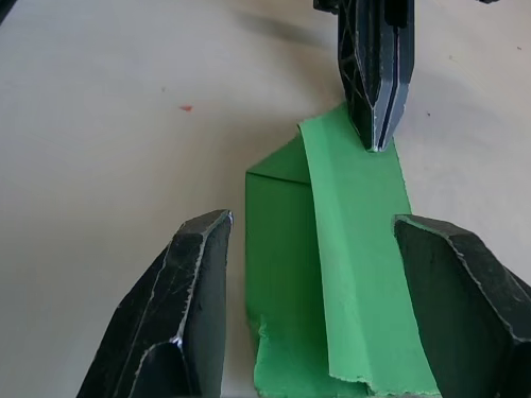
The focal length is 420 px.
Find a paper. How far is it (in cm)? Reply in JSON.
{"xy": [331, 316], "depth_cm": 12.4}
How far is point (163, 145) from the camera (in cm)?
14.5
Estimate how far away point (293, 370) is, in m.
0.12
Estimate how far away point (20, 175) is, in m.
0.12
